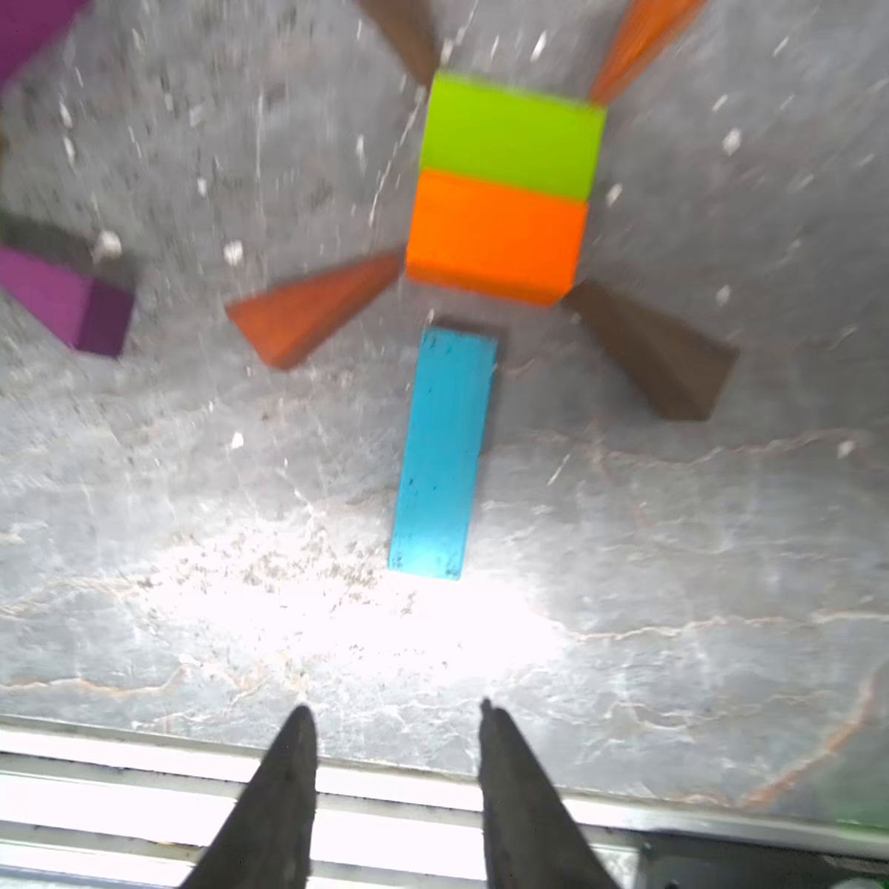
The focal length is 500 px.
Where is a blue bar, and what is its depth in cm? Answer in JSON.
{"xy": [445, 453], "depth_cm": 19.3}
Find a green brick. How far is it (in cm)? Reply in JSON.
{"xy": [515, 135], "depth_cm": 17.1}
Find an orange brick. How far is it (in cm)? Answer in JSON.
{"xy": [493, 235], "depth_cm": 17.3}
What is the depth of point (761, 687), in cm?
21.5
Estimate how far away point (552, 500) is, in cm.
20.9
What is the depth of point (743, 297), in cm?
20.3
